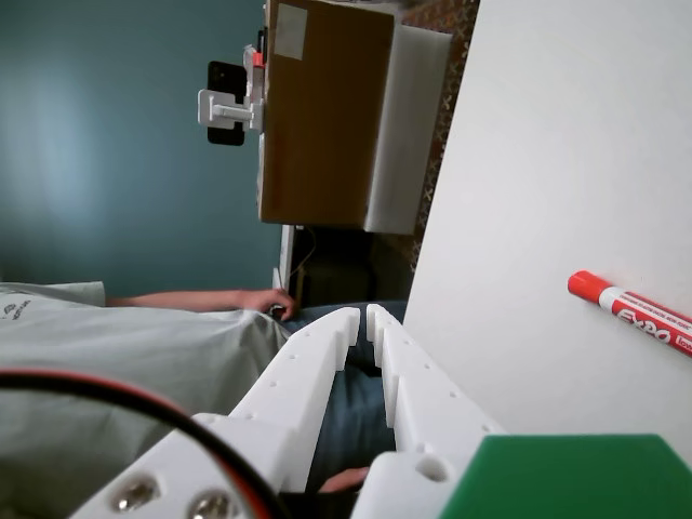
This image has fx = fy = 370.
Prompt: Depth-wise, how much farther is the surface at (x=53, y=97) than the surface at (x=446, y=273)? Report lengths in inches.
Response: About 97.3 inches.

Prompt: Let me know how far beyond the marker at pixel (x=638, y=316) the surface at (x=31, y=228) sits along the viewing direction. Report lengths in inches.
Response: About 120.9 inches.

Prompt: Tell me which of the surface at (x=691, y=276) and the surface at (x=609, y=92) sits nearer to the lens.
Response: The surface at (x=691, y=276).

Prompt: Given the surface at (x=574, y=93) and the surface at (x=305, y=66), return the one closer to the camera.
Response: The surface at (x=574, y=93).

